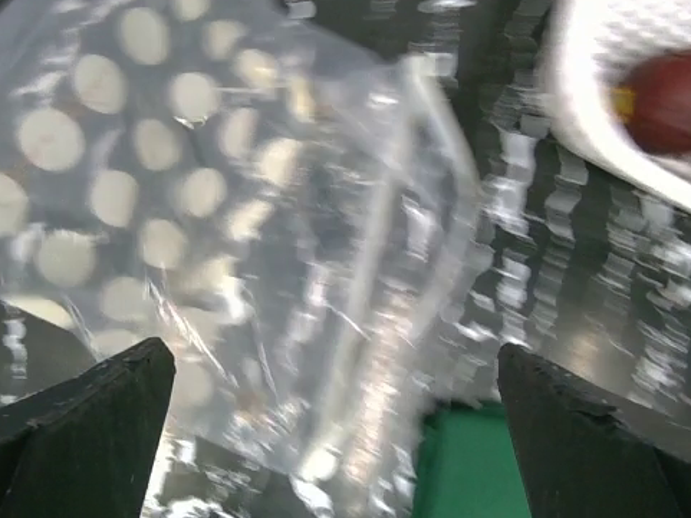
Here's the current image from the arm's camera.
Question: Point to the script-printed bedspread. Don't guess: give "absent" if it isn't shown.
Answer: absent

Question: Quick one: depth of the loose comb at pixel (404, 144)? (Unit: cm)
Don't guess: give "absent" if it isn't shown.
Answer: absent

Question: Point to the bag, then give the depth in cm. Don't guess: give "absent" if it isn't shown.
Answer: (201, 191), 34.4 centimetres

